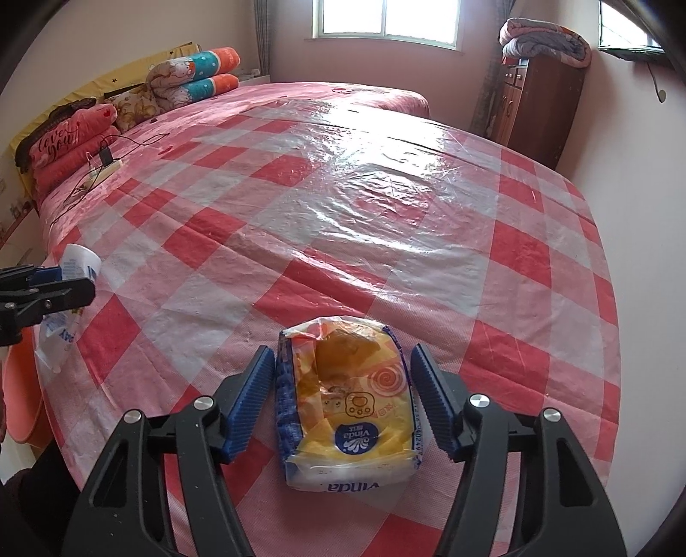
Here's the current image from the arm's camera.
### Depth estimate for the surface at 386,311, please.
14.2 cm.

### Depth-wise, how much farther is the surface at 449,265 than the surface at 534,346?
3.8 cm.

### Can you see whether the surface at 265,428 or the surface at 541,199 is farther from the camera?
The surface at 541,199.

### Could you check which is nearer to the camera, the surface at 443,186 or the surface at 466,73?
The surface at 443,186.

### Kindly provide the distance between the surface at 449,265 and the surface at 466,73.
249.2 cm.

